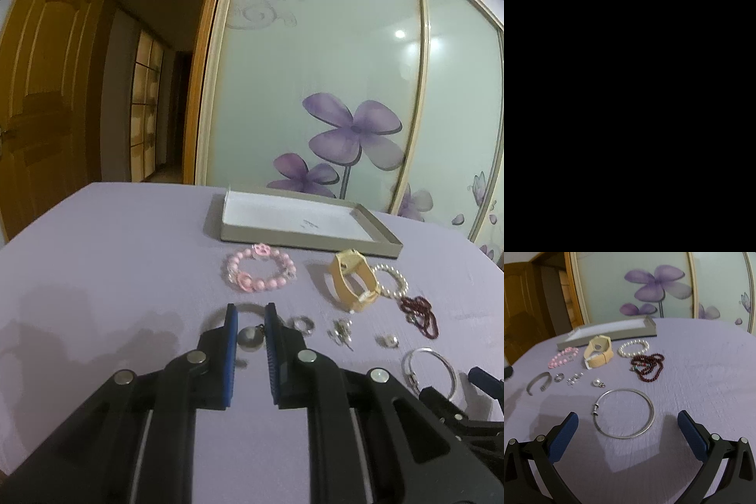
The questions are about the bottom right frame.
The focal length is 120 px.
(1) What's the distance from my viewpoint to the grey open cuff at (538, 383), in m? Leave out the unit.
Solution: 0.204
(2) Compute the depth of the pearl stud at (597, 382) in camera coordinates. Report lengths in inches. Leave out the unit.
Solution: 6.6
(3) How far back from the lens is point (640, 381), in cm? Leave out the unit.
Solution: 16.7
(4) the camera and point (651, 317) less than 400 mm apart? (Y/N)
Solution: N
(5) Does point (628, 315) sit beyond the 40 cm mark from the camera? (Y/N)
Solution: Y
